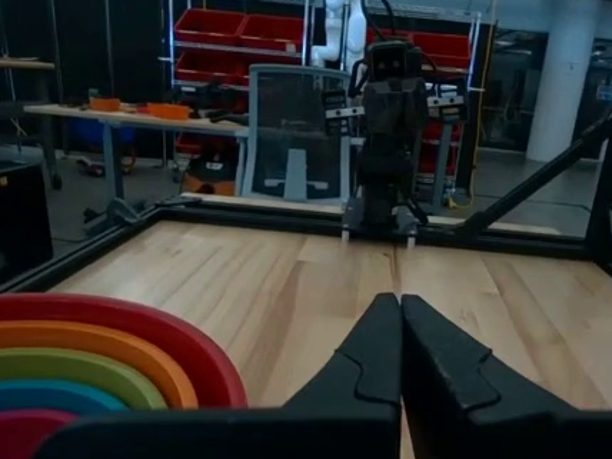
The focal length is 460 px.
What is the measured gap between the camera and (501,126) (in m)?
4.633

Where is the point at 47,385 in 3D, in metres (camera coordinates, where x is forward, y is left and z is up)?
(0.276, 0.142, -0.087)

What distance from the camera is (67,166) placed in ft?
14.575

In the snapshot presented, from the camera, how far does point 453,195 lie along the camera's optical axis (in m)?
3.699

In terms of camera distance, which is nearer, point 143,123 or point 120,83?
point 143,123

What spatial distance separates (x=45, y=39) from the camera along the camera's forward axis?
402.1cm

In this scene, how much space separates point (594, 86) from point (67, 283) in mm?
5178

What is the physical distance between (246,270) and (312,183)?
159.3 cm

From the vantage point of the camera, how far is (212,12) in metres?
3.644

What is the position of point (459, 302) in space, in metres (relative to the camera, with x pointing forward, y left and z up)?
(0.548, -0.189, -0.090)

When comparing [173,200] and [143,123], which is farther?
[143,123]

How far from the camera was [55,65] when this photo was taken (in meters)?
3.789

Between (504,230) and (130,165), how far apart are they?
4014mm

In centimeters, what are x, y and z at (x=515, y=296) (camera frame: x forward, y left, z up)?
(57.1, -27.2, -8.8)

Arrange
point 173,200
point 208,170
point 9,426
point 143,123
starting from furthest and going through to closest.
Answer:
point 208,170, point 143,123, point 173,200, point 9,426

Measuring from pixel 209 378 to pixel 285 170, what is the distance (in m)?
2.005

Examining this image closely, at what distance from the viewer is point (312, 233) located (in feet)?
2.549

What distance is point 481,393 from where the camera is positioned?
5.9 cm

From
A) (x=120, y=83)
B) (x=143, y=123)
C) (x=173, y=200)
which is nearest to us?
(x=173, y=200)

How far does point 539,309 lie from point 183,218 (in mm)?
579

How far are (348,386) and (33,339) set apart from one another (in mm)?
282

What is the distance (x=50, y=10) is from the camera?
3.987 metres
